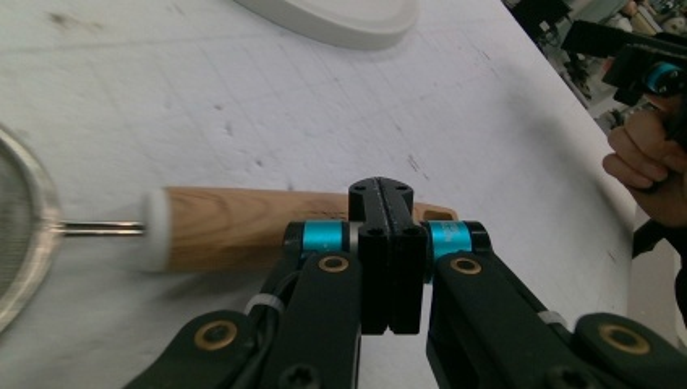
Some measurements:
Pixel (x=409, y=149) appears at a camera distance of 18 centimetres.
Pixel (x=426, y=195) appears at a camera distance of 17 centimetres.
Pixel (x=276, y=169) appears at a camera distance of 13 centimetres.
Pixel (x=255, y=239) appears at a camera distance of 10 centimetres.
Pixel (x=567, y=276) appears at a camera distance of 22 centimetres.
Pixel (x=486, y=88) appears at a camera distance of 28 centimetres.
